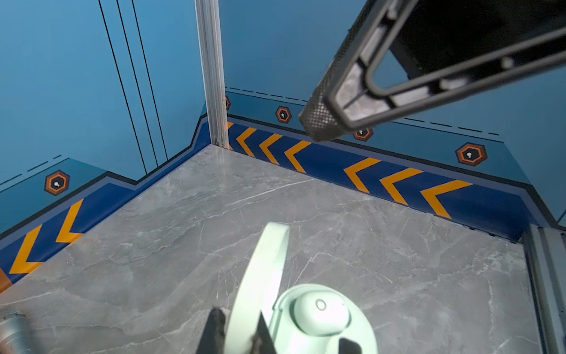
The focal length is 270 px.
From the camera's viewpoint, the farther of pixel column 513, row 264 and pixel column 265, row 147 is pixel column 265, row 147.
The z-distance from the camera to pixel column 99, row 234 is 50.7 cm.
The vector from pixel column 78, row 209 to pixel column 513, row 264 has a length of 79.4 cm.
